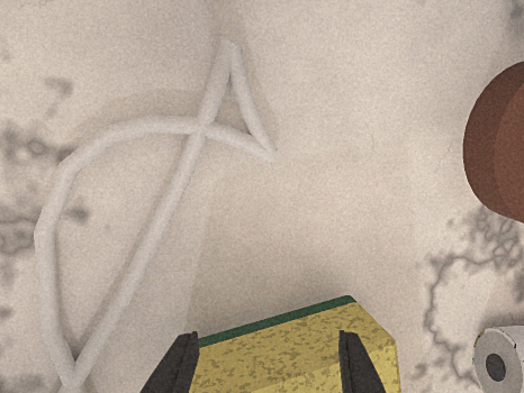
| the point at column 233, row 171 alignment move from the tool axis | 15 mm left and 30 mm up. |
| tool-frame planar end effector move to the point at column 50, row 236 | 70 mm left and 17 mm up. |
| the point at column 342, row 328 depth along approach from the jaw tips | 34 mm. |
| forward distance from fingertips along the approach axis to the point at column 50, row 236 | 29 mm. |
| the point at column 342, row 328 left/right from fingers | 23 mm right. |
